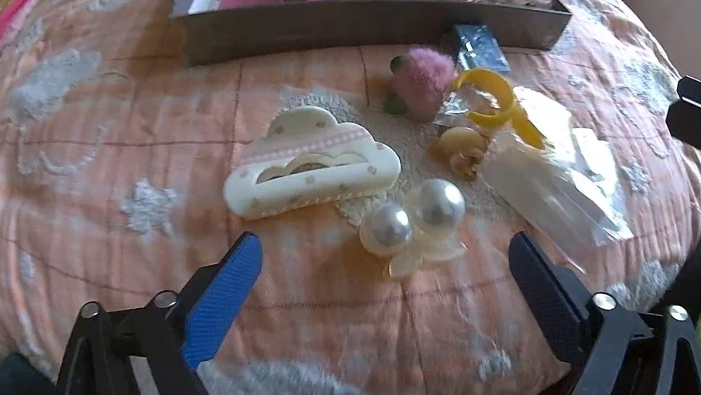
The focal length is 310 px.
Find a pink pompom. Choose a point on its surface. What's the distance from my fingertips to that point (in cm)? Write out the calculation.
Where the fingertips would meet: at (382, 232), depth ≈ 13.1 cm
Pink pompom: at (421, 80), depth ≈ 15.9 cm
Forward = object depth - fingertip depth = 15.9 - 13.1 = 2.8 cm
Right of the fingertips ≈ 2.0 cm
Down from the fingertips ≈ -7.3 cm
Total distance = sqrt(forward^2 + right^2 + down^2) = sqrt(2.8^2 + 2.0^2 + (-7.3)^2) = 8.1 cm
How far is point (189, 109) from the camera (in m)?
0.15
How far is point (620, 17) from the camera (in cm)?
33.3
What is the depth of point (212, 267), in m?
0.08
